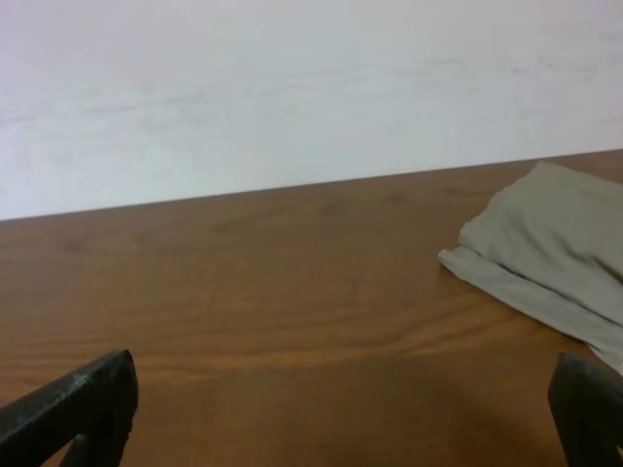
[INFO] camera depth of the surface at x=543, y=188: 0.468 m.
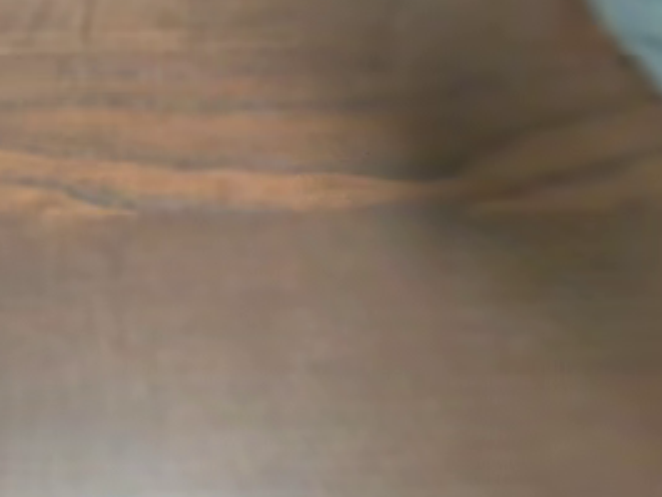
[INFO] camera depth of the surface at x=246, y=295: 0.336 m.
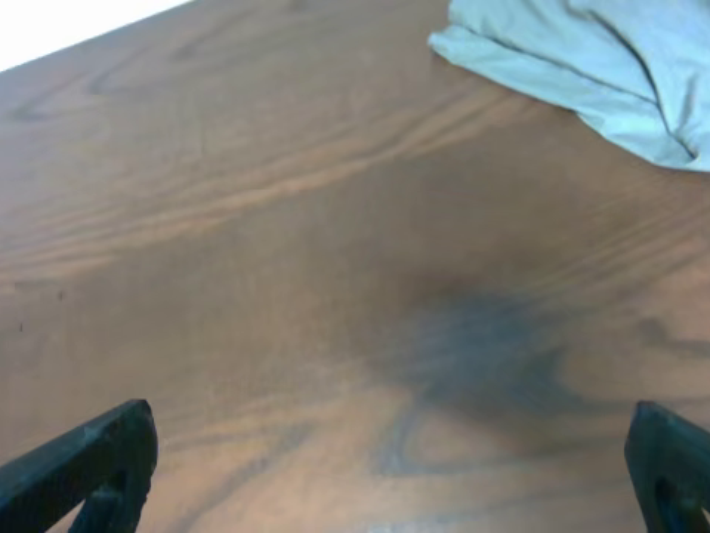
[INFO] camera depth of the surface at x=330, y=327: 0.325 m.
